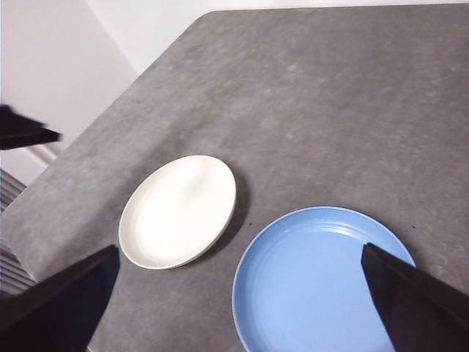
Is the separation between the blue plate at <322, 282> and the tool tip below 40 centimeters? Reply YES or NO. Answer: YES.
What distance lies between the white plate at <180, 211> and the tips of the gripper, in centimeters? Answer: It measures 41.1 centimeters.
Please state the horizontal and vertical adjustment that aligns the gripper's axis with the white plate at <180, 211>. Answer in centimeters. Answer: Move 9.5 centimeters left and 17.1 centimeters down.
